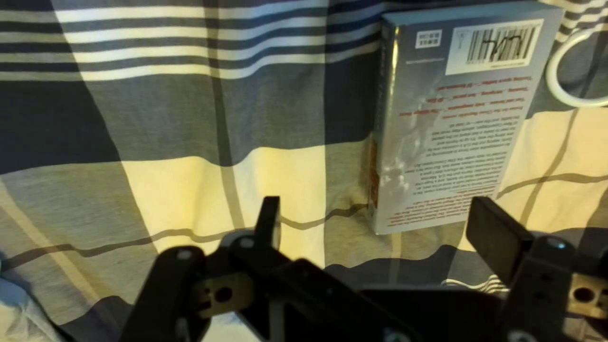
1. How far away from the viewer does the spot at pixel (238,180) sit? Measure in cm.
About 26.0 cm.
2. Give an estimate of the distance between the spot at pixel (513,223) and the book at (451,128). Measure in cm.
roughly 13.0 cm
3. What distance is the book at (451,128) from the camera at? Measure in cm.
Depth: 24.6 cm.
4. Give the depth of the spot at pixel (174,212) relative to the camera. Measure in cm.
I'd say 27.7 cm.
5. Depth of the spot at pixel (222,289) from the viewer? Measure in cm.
11.3 cm.
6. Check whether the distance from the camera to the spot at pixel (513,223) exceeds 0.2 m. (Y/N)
N
